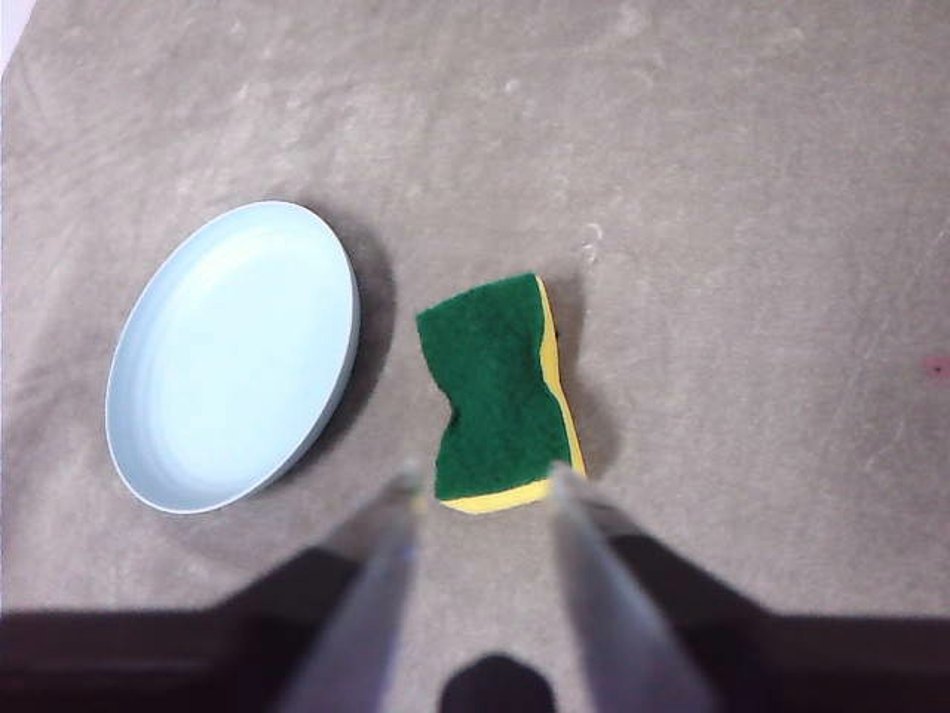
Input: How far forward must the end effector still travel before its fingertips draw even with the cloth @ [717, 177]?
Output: About 0.218m, forward only.
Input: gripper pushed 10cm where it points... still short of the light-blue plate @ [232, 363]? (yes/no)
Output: yes
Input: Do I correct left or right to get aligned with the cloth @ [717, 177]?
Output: Right, judging by the image.
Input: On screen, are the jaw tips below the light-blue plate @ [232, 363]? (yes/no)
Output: Yes.
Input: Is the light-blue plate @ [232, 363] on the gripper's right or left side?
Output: For the light-blue plate @ [232, 363], it's left.
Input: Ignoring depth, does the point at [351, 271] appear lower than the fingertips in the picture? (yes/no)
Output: No.
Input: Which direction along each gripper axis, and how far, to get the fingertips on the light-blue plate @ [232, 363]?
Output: Shift 0.163m left, 0.089m down and 0.285m forward.
